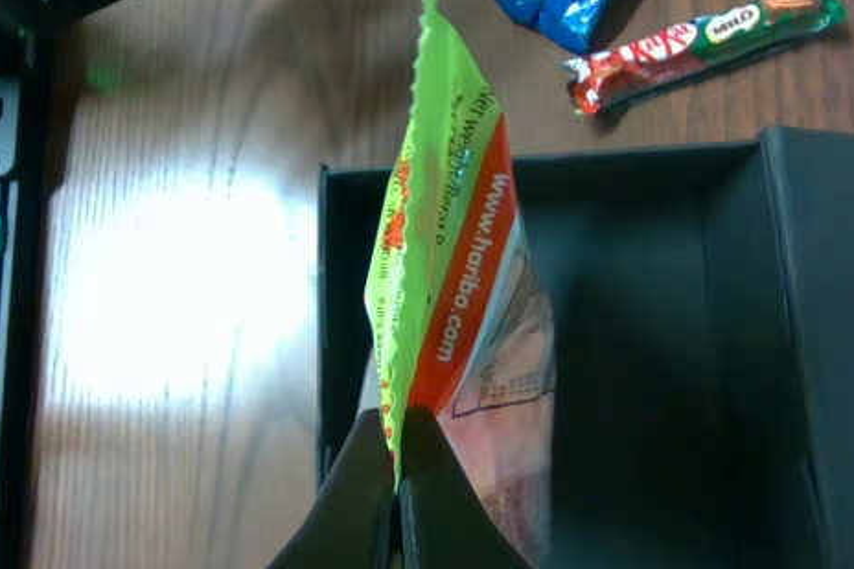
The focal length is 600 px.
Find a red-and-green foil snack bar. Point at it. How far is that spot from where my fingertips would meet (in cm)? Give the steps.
Where the fingertips would meet: at (385, 454), depth ≈ 9.5 cm
Red-and-green foil snack bar: at (632, 70), depth ≈ 30.0 cm
Forward = object depth - fingertip depth = 30.0 - 9.5 = 20.5 cm
Right of the fingertips ≈ 12.4 cm
Down from the fingertips ≈ -11.7 cm
Distance = sqrt(forward^2 + right^2 + down^2) = sqrt(20.5^2 + 12.4^2 + (-11.7)^2) = 26.7 cm
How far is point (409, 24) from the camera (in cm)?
35.8
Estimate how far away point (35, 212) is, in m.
0.382
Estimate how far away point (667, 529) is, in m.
0.278
